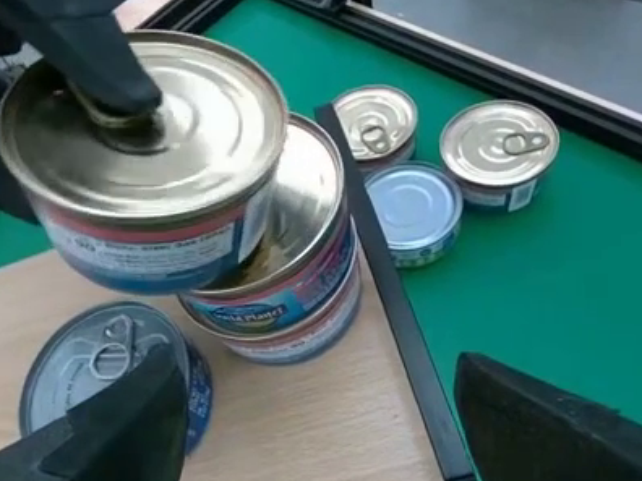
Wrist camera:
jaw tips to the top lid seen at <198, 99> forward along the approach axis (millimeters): 76
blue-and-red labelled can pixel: <295, 287>
